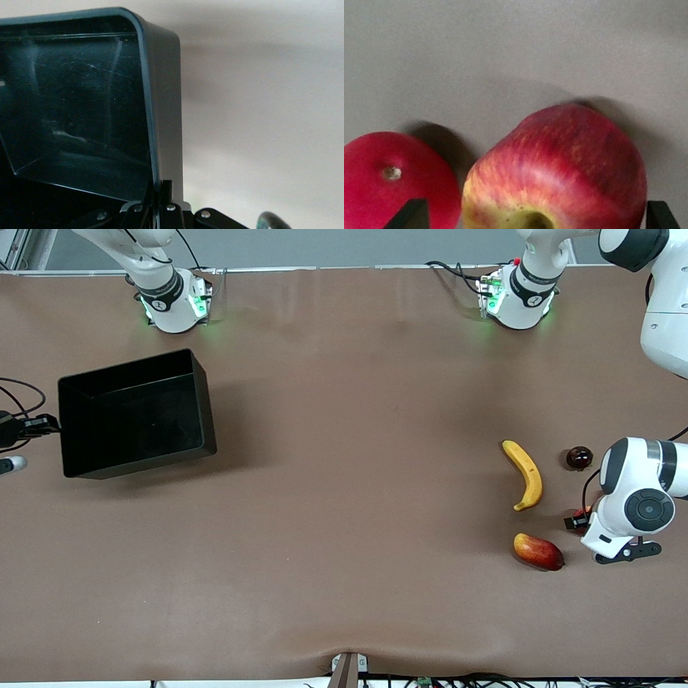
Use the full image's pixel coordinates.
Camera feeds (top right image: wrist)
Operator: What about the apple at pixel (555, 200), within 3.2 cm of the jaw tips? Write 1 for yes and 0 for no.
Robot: 0
